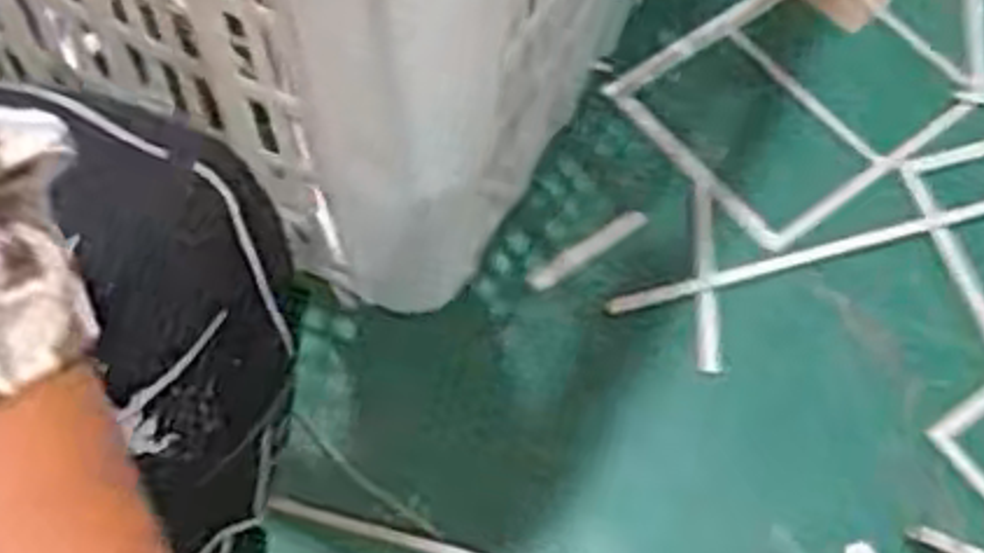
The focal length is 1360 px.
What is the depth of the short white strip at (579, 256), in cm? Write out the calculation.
Edges: (529, 286), (645, 214)
Real size ≈ 8.3 cm
Size in pixels = √((645 − 529)² + (286 − 214)²) = 137 px
Depth = focal length × real size / size in pixels = 1360 × 8.3 / 137 = 82.4 cm
